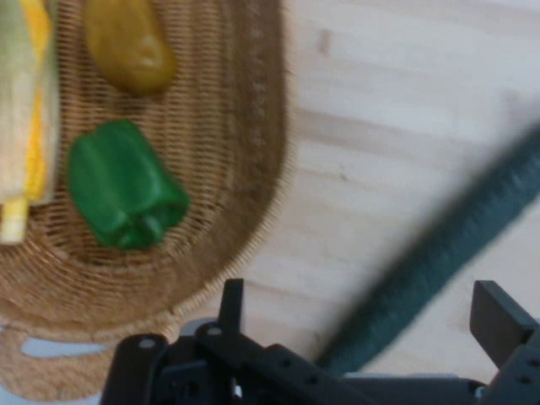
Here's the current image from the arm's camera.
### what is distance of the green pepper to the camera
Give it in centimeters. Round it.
33 cm from the camera.

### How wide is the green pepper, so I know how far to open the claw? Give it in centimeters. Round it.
Something like 6 cm.

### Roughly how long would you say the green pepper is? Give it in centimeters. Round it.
Around 9 cm long.

